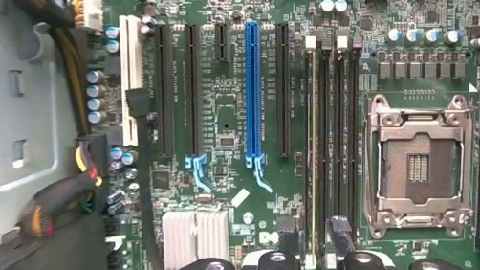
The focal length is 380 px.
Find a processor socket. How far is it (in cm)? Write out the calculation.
Position in the image: (419, 153)
Edges: (418, 109), (418, 227)
Size in pixels = 227 - 109 = 118 px
Real size ~ 8.4 cm
Distance = focal length * real size / size in pixels = 380 * 8.4 / 118 = 27.1 cm
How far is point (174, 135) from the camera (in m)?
0.266
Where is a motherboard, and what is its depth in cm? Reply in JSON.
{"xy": [316, 92], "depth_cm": 26.3}
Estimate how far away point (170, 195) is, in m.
0.269
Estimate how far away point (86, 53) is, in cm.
25.8
